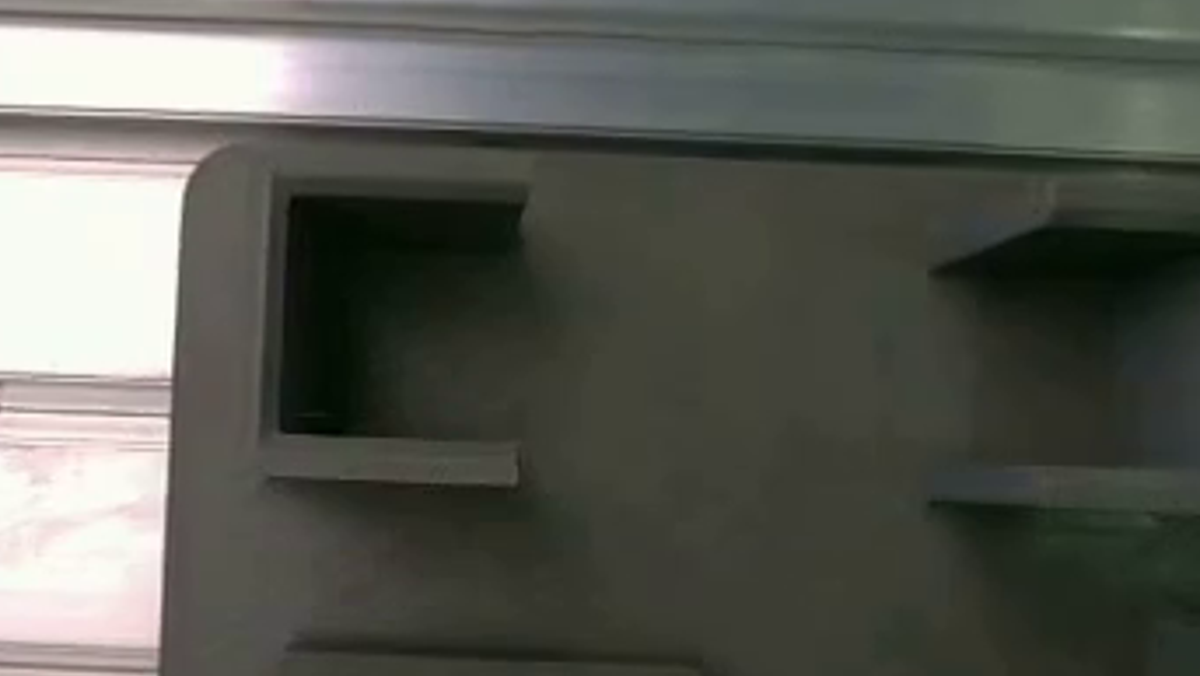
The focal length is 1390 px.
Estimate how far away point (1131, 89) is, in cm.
20.9
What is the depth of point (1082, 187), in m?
0.163
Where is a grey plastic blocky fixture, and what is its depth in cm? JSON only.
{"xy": [1142, 380], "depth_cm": 19.0}
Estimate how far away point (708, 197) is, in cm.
20.1
